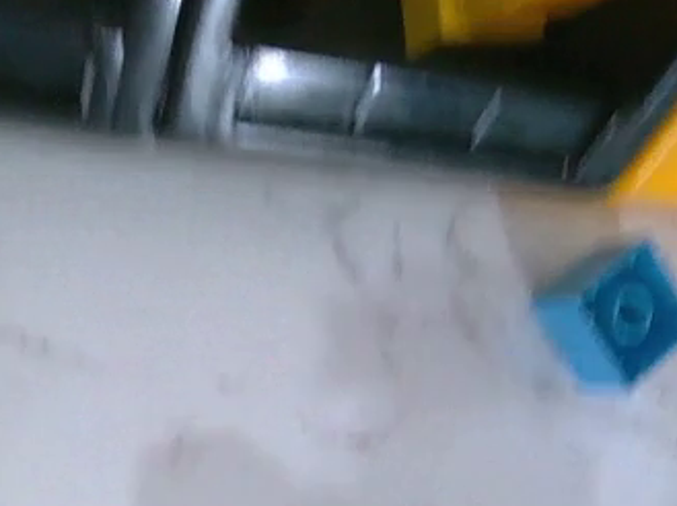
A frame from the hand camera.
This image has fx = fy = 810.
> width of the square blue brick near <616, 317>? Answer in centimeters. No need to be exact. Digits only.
4
